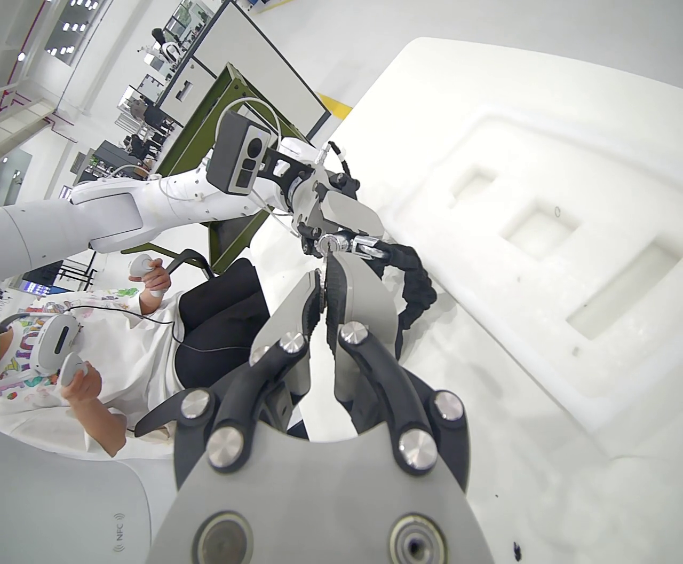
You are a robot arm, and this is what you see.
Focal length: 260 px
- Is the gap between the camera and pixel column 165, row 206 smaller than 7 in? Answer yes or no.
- no
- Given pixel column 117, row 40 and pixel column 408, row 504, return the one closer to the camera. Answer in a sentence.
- It looks like pixel column 408, row 504 is nearer.
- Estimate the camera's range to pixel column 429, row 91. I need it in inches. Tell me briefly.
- Maybe 16.5 in.
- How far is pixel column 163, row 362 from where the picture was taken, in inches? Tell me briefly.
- Somewhere near 27.8 in.
